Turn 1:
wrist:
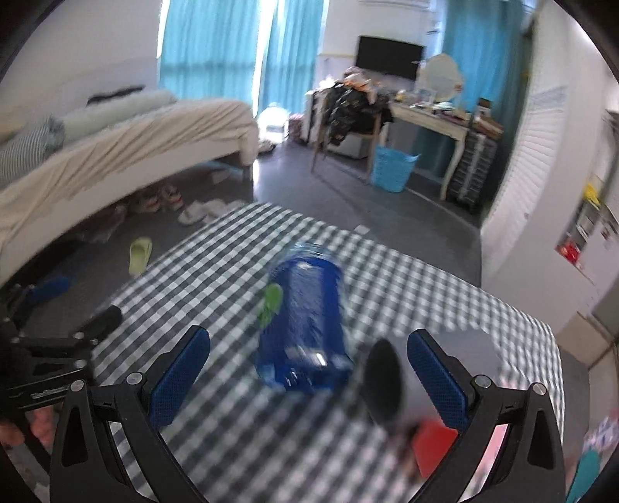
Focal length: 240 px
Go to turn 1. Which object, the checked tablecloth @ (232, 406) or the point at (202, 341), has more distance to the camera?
checked tablecloth @ (232, 406)
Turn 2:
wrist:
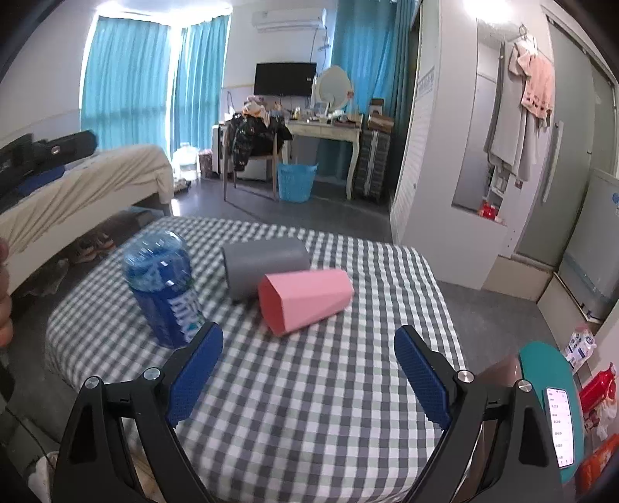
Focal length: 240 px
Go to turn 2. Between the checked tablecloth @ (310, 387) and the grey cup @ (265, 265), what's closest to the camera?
checked tablecloth
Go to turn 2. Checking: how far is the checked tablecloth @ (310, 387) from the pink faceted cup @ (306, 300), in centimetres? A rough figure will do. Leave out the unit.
9
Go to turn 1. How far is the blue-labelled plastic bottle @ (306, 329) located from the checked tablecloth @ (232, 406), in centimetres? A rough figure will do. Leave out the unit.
9
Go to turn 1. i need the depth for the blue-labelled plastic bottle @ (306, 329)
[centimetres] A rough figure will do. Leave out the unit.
15
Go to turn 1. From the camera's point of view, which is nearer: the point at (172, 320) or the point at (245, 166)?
point at (172, 320)
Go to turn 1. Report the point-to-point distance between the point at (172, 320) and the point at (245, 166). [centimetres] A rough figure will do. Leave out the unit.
153
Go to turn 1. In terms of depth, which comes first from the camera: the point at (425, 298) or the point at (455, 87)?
point at (425, 298)
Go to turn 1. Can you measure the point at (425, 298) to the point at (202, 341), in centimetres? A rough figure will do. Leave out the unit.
25
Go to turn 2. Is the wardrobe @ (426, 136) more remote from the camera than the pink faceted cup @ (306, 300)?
yes
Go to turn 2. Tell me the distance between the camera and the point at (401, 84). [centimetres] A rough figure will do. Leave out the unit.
185
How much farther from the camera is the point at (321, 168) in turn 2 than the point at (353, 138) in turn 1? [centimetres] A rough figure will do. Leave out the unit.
41
